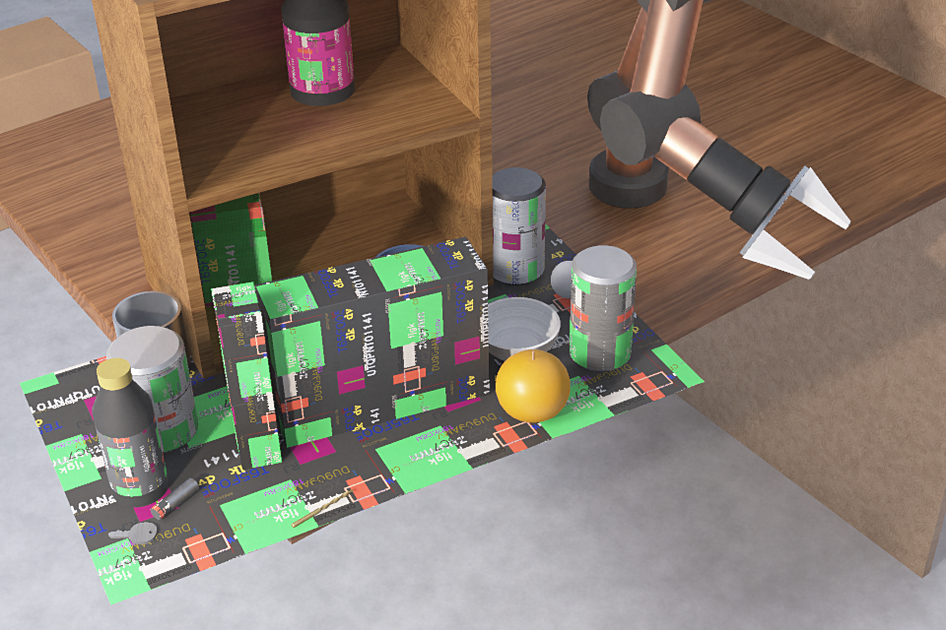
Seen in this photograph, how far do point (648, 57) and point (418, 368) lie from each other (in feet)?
1.397

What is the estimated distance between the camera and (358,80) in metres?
1.559

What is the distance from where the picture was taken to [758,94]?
196.4 centimetres

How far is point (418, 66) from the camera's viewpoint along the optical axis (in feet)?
5.190

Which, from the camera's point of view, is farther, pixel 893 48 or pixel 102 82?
pixel 102 82

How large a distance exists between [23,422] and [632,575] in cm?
119.7

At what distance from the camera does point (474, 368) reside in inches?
57.05

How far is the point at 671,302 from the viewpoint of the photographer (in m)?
1.597

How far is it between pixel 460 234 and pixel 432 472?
348 mm

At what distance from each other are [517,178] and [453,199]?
0.280 feet

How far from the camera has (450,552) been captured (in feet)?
8.009

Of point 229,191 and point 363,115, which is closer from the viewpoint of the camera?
point 229,191

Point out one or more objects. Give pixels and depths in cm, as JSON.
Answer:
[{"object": "bowl", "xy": [520, 326], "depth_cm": 155.5}, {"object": "can", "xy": [162, 380], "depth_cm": 136.1}]

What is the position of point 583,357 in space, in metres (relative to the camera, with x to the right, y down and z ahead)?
(0.116, 0.045, 1.496)

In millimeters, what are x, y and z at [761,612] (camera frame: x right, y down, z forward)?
(470, 486, 2325)

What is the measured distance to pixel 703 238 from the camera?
1.695 meters

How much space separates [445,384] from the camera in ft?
4.749

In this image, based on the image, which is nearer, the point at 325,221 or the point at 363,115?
the point at 363,115
